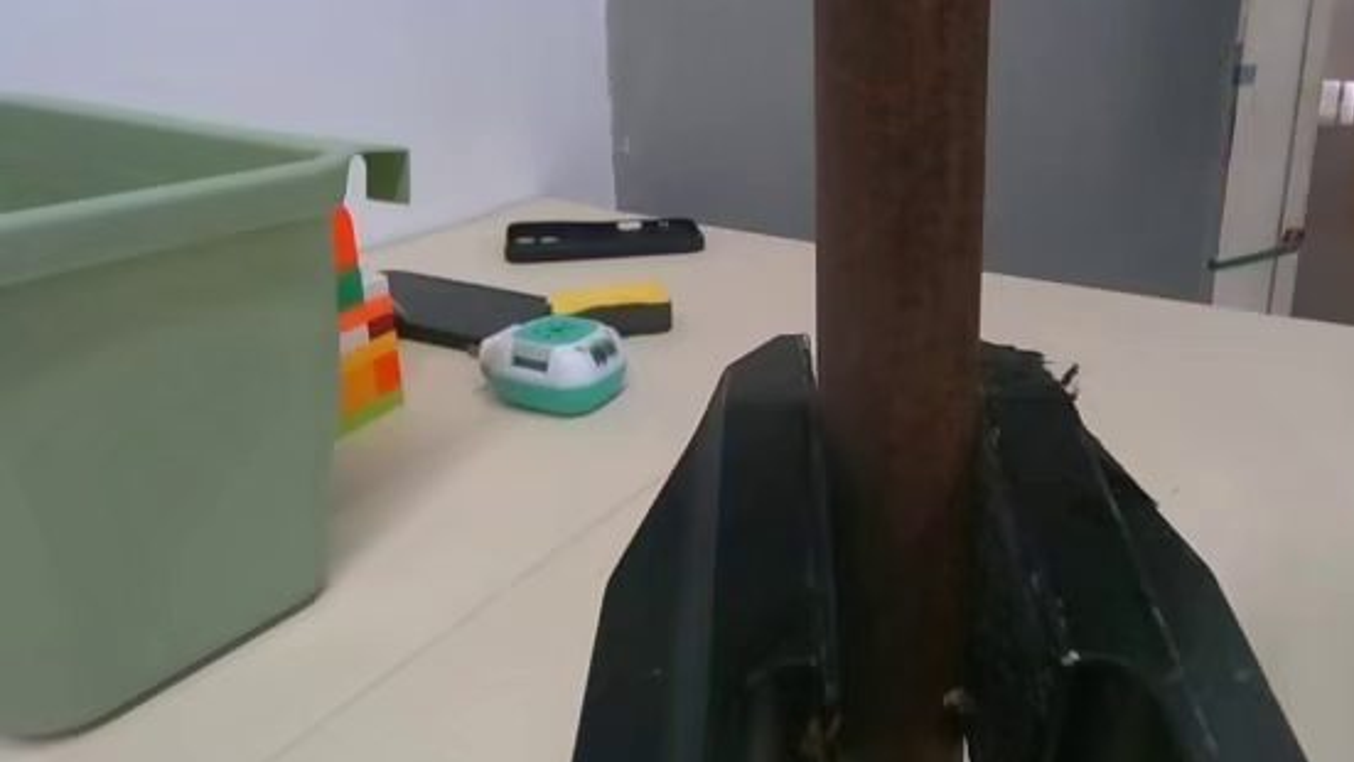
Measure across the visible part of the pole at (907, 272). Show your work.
Physical size: about 1.1 cm
Endpoints: (819, 272), (979, 272)
Size in pixels = 979 - 819 = 160 px
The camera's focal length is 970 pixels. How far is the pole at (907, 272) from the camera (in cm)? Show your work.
Depth = focal length * physical size / size in pixels = 970 * 1.1 / 160 = 6.7 cm
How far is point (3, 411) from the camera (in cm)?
21.2
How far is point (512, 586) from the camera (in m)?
0.31
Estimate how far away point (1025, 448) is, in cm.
7.1
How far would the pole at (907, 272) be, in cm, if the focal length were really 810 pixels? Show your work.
Depth = focal length * physical size / size in pixels = 810 * 1.1 / 160 = 5.6 cm
